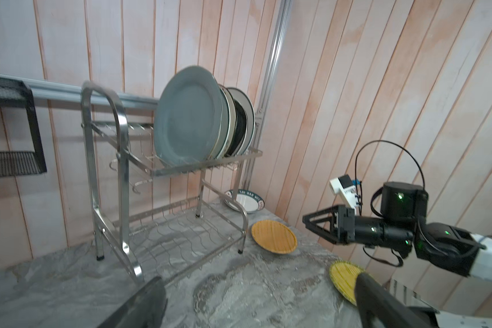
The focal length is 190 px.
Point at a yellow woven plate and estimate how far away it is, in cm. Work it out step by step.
Location: (273, 236)
Edge pixels: (252, 226), (296, 247)
Apparent span = √((296 − 252)² + (247 − 226)²) = 49 px
Actual span ≈ 17.8 cm
Depth = focal length × actual span ÷ apparent span = 190 × 17.8 ÷ 49 = 69.0 cm
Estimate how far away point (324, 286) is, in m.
0.593
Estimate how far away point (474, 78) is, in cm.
53.2
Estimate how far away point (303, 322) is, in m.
0.474
